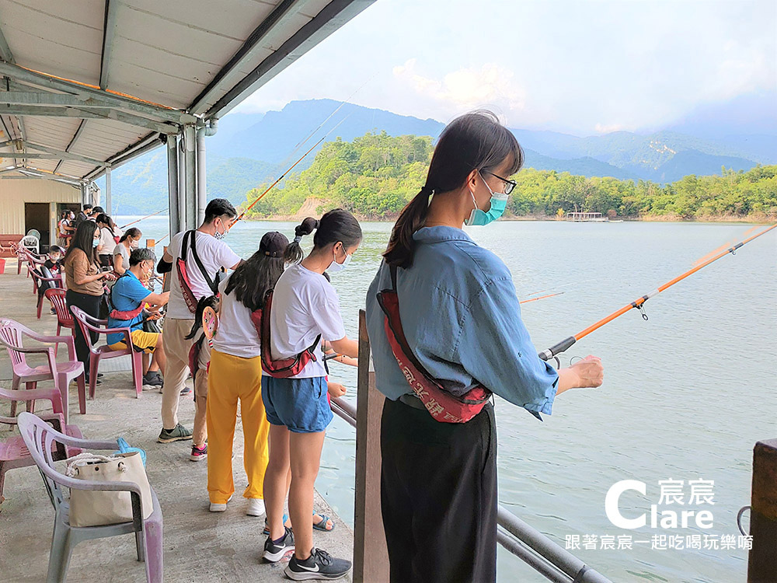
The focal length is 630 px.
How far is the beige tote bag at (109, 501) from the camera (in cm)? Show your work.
Edge pixels: (70, 489), (151, 489)
True size ≈ 25.1 cm
Size in the image = 151 - 70 = 81 px
Depth = focal length · true size / size in the image = 630 · 25.1 / 81 = 195.2 cm
